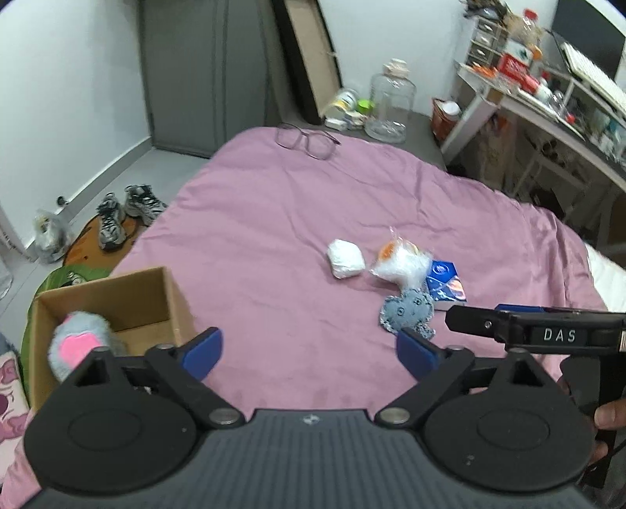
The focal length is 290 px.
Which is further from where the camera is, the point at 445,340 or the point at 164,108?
the point at 164,108

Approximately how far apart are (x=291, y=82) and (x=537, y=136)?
843 millimetres

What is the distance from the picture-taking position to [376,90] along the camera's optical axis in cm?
65.9

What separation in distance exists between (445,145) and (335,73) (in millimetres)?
484

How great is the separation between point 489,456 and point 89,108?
149.4 cm

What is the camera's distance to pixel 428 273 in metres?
0.35

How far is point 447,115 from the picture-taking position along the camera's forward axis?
67.2 centimetres

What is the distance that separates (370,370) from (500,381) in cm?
24.3

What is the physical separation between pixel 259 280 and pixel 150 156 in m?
1.42

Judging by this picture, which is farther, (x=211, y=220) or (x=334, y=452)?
(x=211, y=220)

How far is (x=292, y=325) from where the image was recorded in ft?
1.06

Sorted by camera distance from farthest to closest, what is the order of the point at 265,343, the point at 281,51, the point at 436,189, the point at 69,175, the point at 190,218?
the point at 69,175 > the point at 281,51 > the point at 436,189 > the point at 190,218 > the point at 265,343

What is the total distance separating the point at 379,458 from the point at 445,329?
12.77 inches

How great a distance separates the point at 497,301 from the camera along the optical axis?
36.1 centimetres

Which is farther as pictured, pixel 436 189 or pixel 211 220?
pixel 436 189

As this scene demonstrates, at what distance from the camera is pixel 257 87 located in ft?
3.45

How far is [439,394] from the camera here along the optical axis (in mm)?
66

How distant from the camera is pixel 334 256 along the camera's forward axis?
368 mm

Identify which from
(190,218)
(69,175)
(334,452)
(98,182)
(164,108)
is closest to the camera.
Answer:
(334,452)

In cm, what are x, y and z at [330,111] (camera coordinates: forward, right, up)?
(76.1, 5.8, 43.0)

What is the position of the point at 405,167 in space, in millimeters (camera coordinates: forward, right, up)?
(553, 194, 190)

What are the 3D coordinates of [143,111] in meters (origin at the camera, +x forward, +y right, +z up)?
(1.226, -0.893, 0.801)

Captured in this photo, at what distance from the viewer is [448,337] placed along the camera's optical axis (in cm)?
32.0
